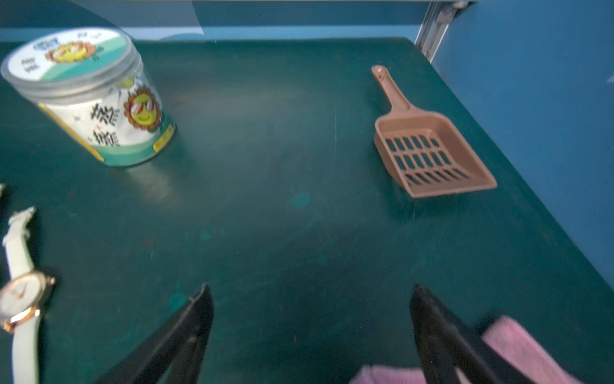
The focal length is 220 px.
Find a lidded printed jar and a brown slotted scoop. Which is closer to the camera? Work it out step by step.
Lidded printed jar: pixel (90, 96), depth ≈ 17.0 cm
Brown slotted scoop: pixel (429, 156), depth ≈ 23.5 cm
Depths: 17.0 < 23.5
Answer: lidded printed jar
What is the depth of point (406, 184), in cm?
19.9
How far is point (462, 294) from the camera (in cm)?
17.2
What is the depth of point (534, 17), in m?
0.25
